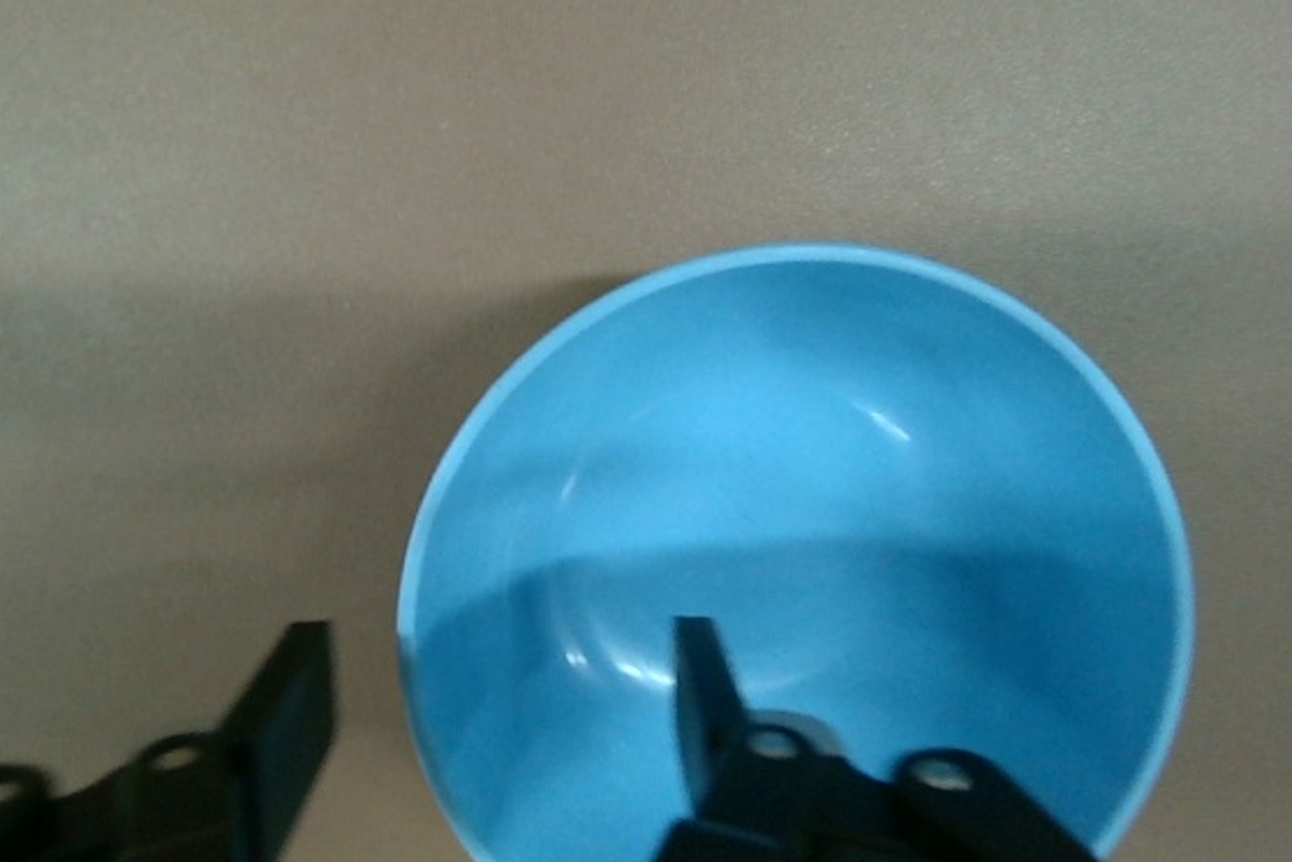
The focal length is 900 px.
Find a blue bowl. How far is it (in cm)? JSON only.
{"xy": [796, 555], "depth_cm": 19.8}
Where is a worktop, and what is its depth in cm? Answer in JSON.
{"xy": [278, 105], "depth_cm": 19.3}
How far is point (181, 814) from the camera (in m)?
0.099
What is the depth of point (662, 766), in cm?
19.0
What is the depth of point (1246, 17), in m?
0.192
